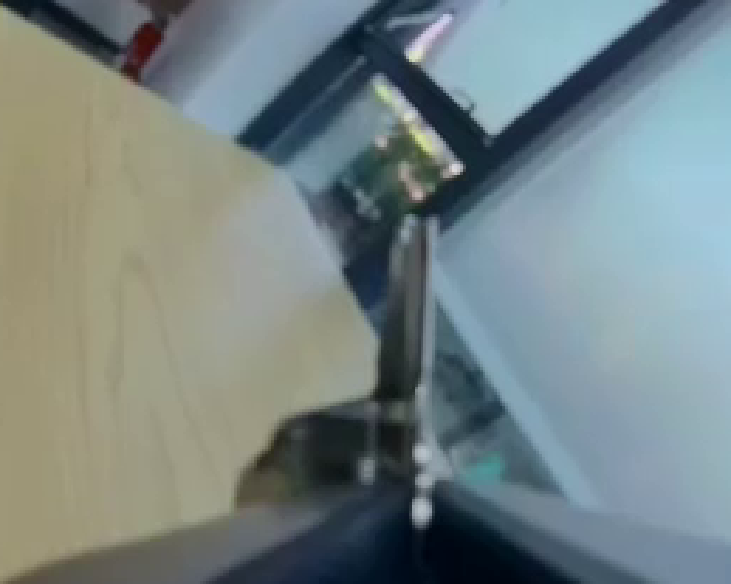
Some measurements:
1. Which of the surface at <91, 379> and the surface at <664, 215> is the camera farther from?
the surface at <664, 215>
2. What is the distance between the camera and the surface at <410, 148>?
about 1561 mm
3. how much further is the surface at <210, 4> than the surface at <723, 60> from the cam
about 1093 mm
4. camera to the surface at <23, 148> distance pls
about 309 mm
5. How far into the scene is the surface at <486, 139>, counting from the camera?
about 1007 mm
6. The surface at <91, 379> is how far from the surface at <486, 139>?
about 1001 mm
